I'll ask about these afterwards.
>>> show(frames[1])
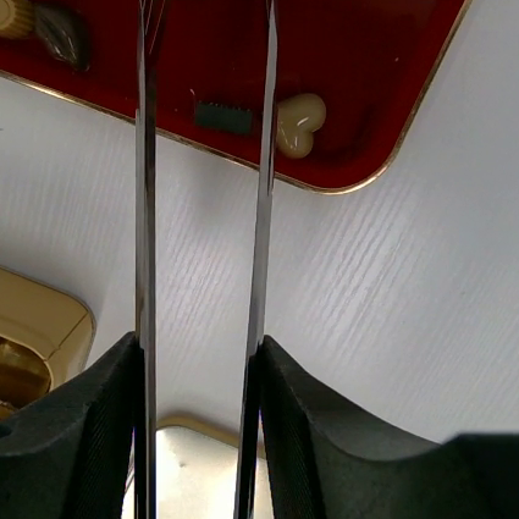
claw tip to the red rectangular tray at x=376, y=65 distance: 152 mm.
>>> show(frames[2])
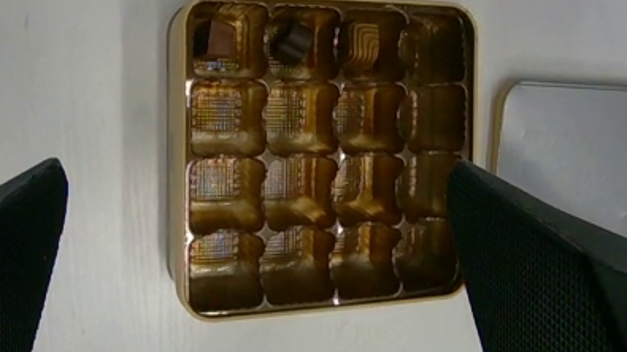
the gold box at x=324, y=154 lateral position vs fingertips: 39 mm right.
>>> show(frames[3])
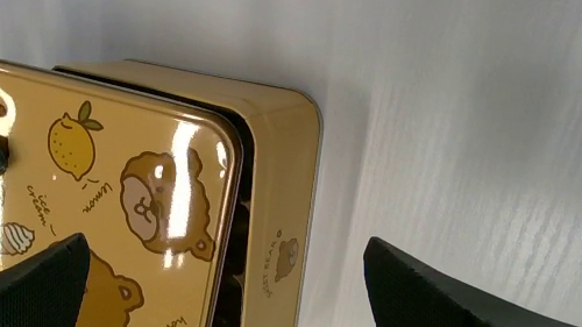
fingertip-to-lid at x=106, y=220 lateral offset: 65 mm left.
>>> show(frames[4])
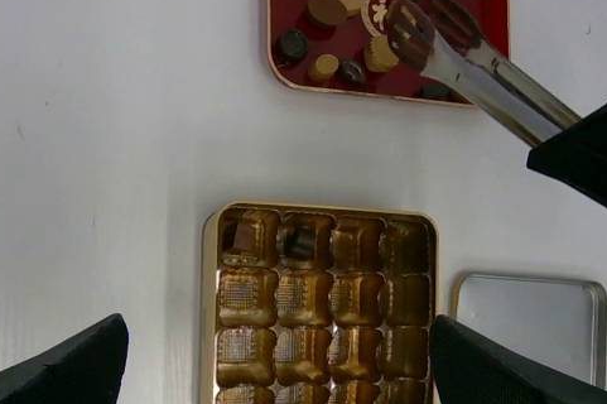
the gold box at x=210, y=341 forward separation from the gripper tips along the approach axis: 104 mm.
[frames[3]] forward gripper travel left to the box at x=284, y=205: 65 mm.
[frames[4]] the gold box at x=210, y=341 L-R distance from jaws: 52 mm left.
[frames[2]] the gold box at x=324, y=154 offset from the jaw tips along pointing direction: 143 mm.
